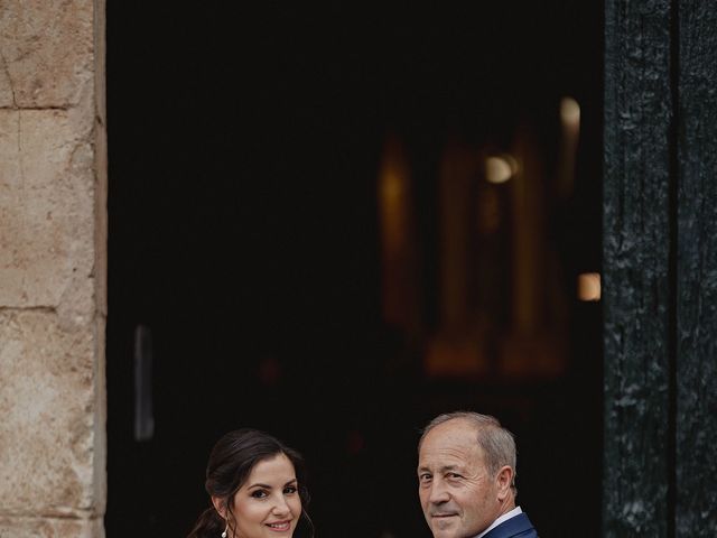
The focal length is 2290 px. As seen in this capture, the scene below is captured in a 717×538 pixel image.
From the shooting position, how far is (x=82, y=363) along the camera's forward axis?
5.67m

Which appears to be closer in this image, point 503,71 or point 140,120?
point 140,120

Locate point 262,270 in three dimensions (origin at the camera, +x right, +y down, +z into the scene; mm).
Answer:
(-555, 10, 13266)

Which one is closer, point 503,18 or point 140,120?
point 140,120

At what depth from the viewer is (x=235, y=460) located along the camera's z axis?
620 cm

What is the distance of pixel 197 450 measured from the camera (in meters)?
10.4

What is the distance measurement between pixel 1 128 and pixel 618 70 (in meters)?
1.57

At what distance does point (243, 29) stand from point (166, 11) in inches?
110

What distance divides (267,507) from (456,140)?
10121mm

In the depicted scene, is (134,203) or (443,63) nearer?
(134,203)

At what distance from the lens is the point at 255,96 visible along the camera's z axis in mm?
13287

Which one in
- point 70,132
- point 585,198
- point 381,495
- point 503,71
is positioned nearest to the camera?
point 70,132

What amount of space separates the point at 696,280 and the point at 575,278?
29.3ft

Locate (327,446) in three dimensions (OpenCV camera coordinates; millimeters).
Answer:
(-177, 1023, 13177)

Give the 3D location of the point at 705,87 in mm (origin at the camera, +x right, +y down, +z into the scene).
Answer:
(830, -433, 5477)

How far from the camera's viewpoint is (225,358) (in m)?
12.4

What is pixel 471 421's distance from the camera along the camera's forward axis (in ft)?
18.8

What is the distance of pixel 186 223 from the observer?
36.5ft

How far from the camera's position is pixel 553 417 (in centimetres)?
1445

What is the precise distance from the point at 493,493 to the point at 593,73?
3.73ft

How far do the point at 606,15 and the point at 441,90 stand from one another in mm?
10040

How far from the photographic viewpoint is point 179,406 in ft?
34.1

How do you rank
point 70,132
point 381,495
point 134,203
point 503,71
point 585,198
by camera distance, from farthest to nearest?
point 503,71 > point 381,495 > point 134,203 > point 585,198 > point 70,132
